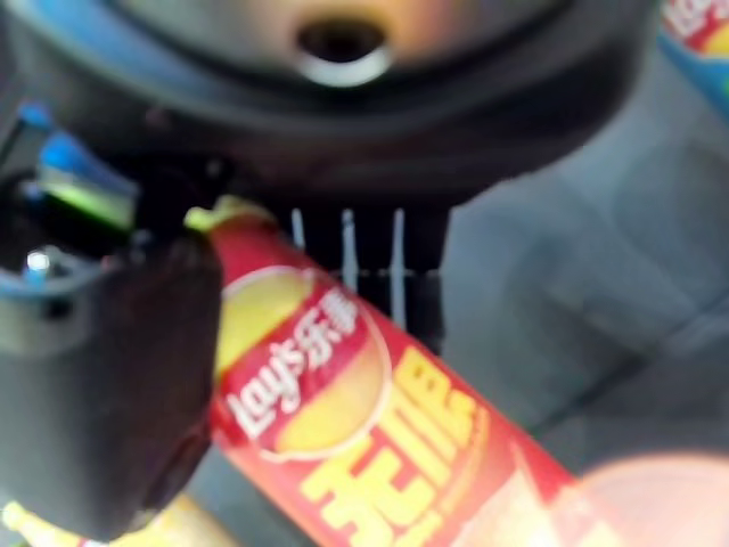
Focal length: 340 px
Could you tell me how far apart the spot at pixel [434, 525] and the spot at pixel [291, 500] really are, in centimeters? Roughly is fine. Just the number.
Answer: 3
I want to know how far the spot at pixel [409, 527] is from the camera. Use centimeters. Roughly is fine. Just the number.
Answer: 7
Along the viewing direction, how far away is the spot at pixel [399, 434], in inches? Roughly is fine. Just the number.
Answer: 3
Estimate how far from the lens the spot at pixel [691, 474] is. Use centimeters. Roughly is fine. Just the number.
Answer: 14
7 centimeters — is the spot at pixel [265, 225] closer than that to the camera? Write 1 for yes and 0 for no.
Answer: 0
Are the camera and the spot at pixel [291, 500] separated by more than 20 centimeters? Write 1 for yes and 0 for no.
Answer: 0
